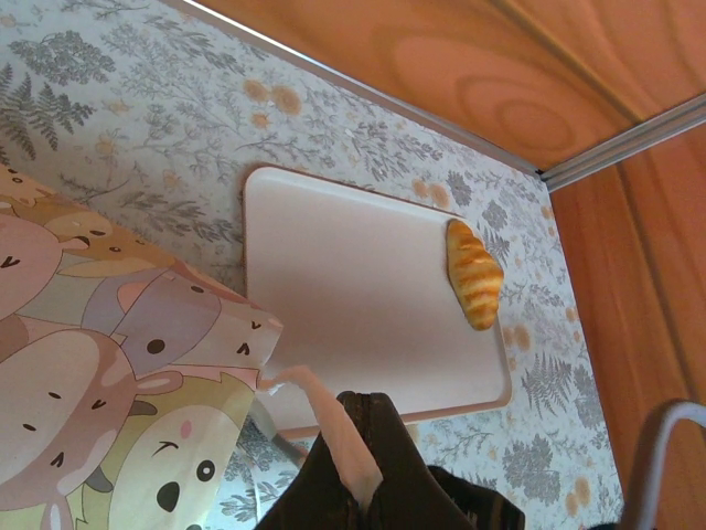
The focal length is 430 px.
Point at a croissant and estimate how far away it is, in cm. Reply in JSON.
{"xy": [477, 275], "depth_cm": 56.3}
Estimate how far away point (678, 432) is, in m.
0.686
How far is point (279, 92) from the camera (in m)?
0.507
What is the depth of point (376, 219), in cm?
53.7
